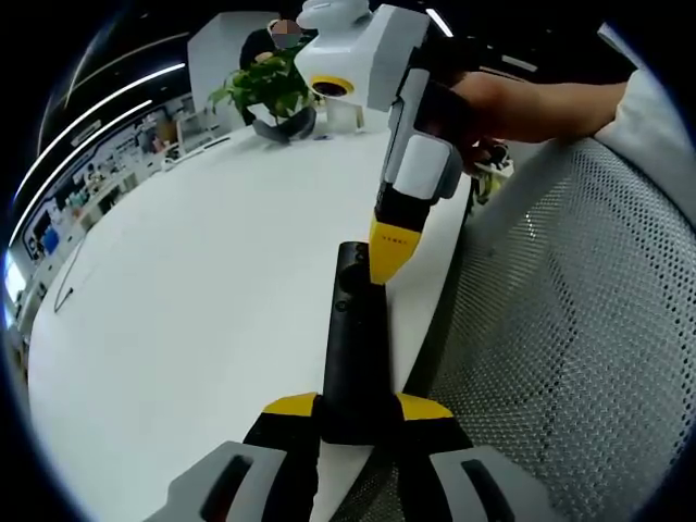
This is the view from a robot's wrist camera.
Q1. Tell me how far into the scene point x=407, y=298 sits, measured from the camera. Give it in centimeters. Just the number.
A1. 17.5

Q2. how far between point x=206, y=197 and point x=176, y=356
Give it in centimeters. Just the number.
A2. 30.7

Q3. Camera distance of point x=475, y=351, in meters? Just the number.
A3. 0.135

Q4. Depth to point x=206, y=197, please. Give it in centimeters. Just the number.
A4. 32.6

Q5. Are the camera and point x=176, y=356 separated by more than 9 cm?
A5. yes

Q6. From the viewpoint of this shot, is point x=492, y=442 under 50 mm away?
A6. no

